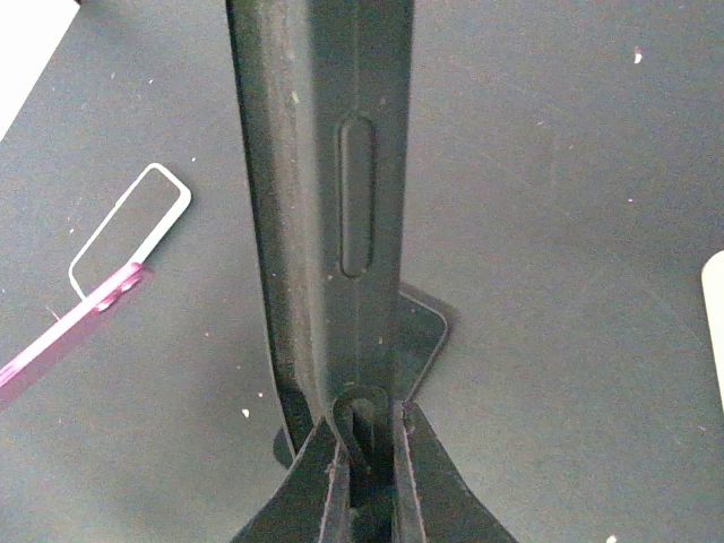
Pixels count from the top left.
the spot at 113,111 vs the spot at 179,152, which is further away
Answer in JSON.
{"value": "spot at 113,111"}
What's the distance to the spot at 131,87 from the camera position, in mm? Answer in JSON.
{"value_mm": 555}
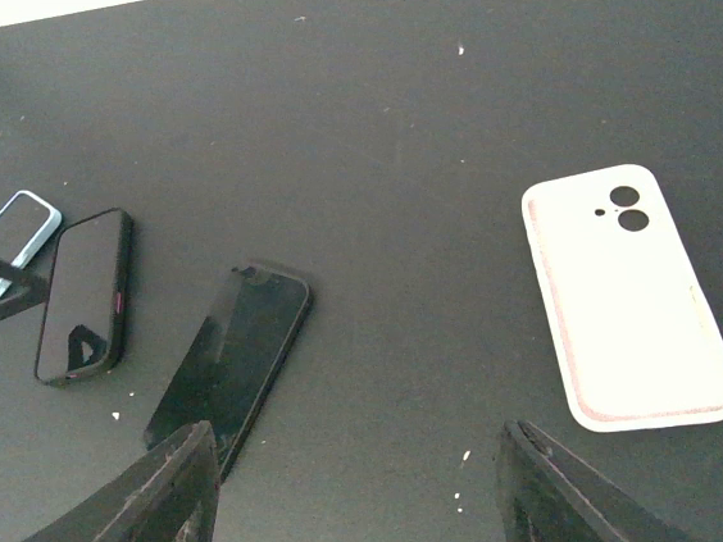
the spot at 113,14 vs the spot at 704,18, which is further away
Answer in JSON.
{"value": "spot at 113,14"}
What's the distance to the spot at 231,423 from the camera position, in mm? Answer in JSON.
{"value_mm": 316}
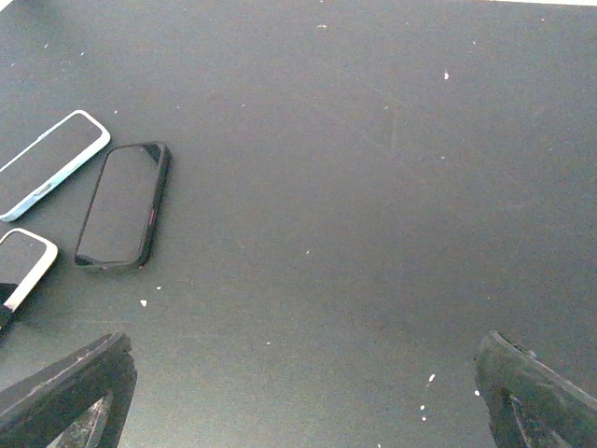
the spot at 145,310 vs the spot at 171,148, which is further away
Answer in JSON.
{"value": "spot at 171,148"}
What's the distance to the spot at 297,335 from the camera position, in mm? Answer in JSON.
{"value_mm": 288}
